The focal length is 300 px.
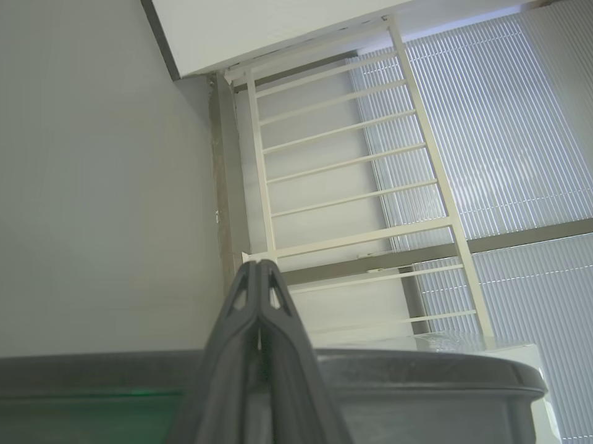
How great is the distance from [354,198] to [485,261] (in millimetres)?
503

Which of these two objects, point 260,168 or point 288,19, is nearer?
point 288,19

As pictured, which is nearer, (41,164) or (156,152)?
(41,164)

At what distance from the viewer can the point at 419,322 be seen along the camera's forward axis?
1.090m

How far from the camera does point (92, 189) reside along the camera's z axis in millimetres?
640

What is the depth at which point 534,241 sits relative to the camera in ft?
3.629

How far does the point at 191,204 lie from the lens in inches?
41.46

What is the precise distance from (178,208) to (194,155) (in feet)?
0.931

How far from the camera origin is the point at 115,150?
28.54 inches

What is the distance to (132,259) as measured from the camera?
2.396ft

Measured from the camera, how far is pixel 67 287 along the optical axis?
0.543 metres

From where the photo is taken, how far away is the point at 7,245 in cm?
44.6

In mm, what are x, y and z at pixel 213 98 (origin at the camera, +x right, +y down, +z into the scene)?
(-381, -562, 1327)

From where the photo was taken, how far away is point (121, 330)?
0.654 metres

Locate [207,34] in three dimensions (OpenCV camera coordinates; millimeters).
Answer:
(-306, -647, 982)

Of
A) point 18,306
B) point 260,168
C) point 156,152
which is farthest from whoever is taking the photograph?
point 260,168

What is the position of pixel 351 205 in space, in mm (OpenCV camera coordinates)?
(209, -64, 1200)

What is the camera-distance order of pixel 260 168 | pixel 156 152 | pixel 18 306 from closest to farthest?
pixel 18 306, pixel 156 152, pixel 260 168

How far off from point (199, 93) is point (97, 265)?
0.970 meters

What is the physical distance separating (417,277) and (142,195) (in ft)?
3.116

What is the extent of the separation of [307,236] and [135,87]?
0.791 meters

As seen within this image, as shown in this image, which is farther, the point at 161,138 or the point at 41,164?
the point at 161,138

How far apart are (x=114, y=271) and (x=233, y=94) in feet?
3.516
